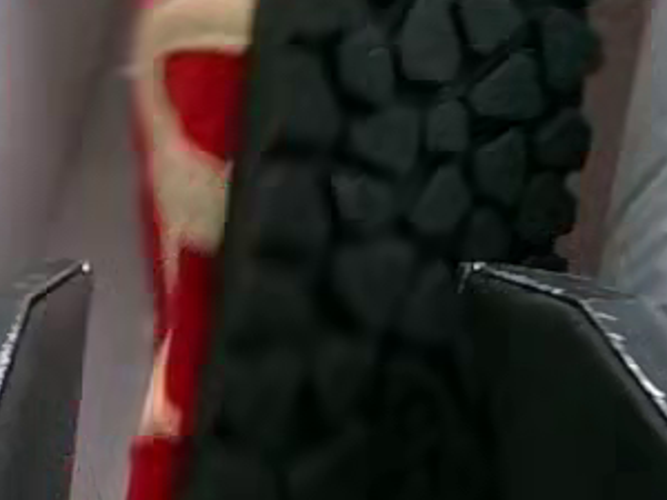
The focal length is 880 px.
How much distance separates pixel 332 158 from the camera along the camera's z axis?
11.6 centimetres

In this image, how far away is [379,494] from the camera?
11.3 centimetres

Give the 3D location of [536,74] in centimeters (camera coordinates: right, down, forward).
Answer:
(2.9, -2.5, 13.0)

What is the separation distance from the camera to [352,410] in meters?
0.11

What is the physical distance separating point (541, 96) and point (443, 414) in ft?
0.16

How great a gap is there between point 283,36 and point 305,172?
1.8 cm

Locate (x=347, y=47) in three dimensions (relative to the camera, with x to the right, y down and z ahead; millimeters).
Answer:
(2, -26, 115)

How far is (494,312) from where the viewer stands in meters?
0.10

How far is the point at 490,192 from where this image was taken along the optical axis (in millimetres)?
123

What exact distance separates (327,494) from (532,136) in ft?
0.19

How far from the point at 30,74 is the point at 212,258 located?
0.385ft

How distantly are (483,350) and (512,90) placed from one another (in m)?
0.04

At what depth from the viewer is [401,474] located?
0.11 metres

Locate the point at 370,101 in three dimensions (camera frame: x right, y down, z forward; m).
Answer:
(0.005, -0.019, 0.116)

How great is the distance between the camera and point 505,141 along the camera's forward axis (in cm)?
12.5

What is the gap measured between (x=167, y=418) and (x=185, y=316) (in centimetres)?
1.4

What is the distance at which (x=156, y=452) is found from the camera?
119mm

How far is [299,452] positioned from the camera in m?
0.11
